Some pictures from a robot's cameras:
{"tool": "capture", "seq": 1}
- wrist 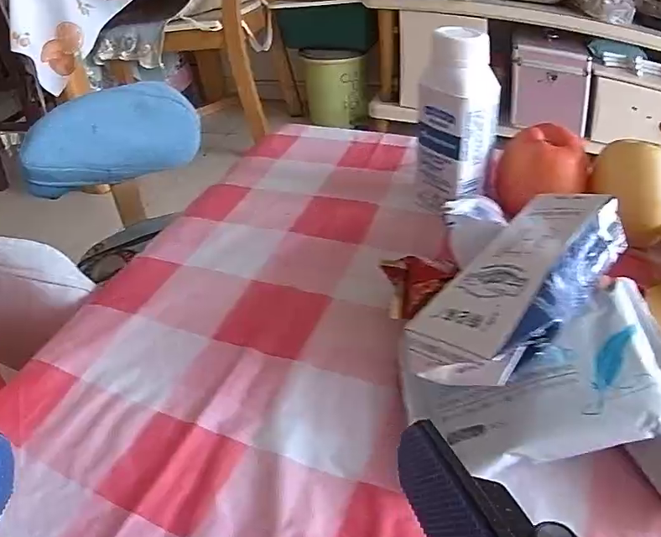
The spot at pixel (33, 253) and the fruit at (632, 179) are four hundred forty-five millimetres apart.
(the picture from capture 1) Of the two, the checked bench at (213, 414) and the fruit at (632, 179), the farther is the fruit.
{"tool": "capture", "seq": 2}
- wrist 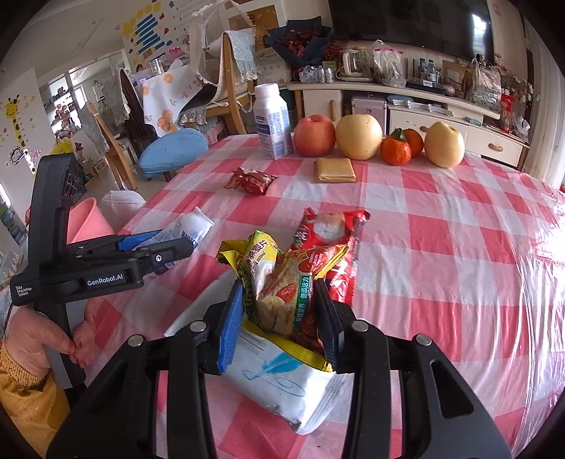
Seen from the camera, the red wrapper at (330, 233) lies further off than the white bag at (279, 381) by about eighty millimetres.
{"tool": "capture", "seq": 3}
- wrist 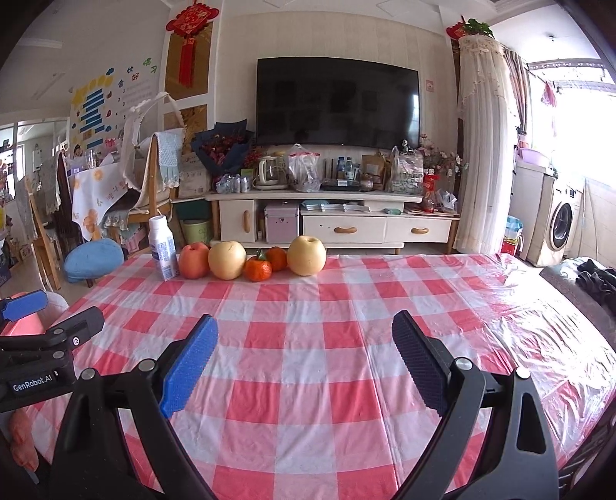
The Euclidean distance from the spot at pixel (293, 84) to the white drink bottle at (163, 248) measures one thousand five hundred six millimetres.
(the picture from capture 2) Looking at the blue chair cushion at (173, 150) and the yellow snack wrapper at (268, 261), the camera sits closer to the yellow snack wrapper.
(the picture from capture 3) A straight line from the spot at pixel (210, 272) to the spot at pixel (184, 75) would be one thousand eight hundred thirteen millimetres long.
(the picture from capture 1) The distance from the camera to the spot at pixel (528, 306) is two hundred seven millimetres.
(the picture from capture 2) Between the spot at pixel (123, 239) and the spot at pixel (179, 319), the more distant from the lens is the spot at pixel (123, 239).
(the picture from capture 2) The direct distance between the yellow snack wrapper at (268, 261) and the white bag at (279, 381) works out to seventy-eight millimetres.
